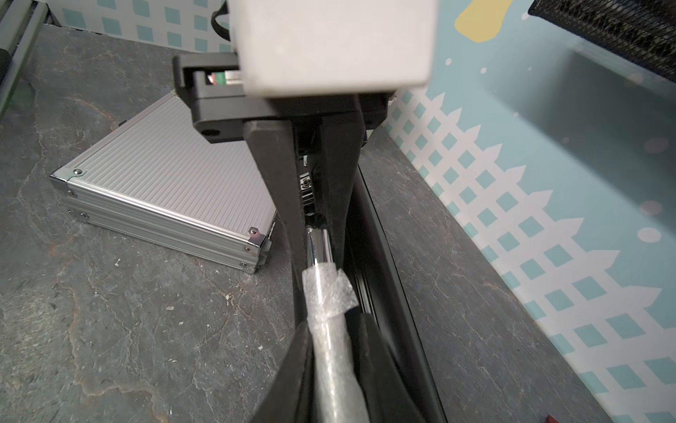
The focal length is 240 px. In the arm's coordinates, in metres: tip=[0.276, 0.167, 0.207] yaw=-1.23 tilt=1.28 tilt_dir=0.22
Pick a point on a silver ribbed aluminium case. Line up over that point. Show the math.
Silver ribbed aluminium case: pixel (174, 190)
Spot straight below the gripper: (334, 340)
Offset right in the image ~ -0.137 m
Offset up in the image ~ 0.163 m
Image right, in the arm's axes = (cos(yaw), sin(yaw)) = (cos(-1.23), sin(-1.23)) = (0.334, -0.942)
Image up, in the arm's axes = (-sin(yaw), cos(yaw)) = (0.942, 0.334)
Move = offset right * image right + offset up * image up = -0.137 * (0.334, -0.942) + 0.163 * (0.942, 0.334) = (0.108, 0.183) m
New position = tip + move = (0.276, 0.167) + (0.108, 0.183) = (0.384, 0.350) m
Distance to move = sqrt(0.108**2 + 0.183**2) = 0.212 m
Lined up to begin with (within 0.02 m)? 0.212 >= 0.02, so no
